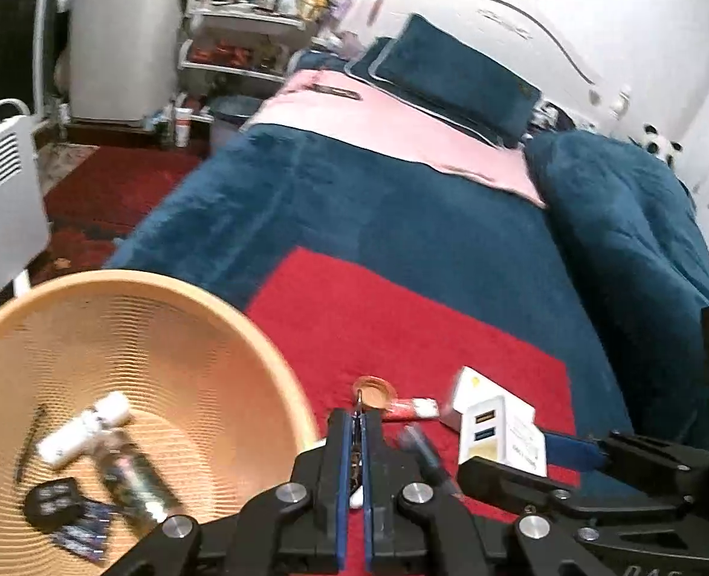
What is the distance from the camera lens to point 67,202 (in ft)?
3.42

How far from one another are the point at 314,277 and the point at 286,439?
258 mm

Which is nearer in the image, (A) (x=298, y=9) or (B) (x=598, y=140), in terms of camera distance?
(B) (x=598, y=140)

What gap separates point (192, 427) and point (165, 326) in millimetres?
85

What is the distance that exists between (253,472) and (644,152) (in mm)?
1325

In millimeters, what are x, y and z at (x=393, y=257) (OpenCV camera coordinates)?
(57, -44, 538)

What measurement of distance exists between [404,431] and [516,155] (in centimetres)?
126.1

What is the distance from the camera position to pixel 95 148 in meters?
1.31

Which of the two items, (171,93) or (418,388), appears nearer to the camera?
(418,388)

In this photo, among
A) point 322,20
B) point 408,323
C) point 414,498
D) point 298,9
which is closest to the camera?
point 414,498

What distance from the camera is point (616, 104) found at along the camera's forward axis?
4.352ft

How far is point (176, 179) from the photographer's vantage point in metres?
1.30

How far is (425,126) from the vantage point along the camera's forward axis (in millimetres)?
1113

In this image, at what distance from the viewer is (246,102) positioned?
131.2 cm

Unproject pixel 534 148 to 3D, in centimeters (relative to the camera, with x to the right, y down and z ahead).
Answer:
(62.7, -50.7, 114.4)

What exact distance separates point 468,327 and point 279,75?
52.23 inches

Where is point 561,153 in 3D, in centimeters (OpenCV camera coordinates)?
(61.0, -41.7, 93.7)

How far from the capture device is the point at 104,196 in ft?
3.67

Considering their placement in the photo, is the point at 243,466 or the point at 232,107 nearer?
the point at 243,466

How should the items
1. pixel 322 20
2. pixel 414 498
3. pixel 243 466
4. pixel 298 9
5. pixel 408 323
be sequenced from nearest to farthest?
pixel 414 498 < pixel 243 466 < pixel 408 323 < pixel 298 9 < pixel 322 20

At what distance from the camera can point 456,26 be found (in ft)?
3.99

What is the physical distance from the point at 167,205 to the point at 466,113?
1138mm

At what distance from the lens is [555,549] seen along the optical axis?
1.90 inches
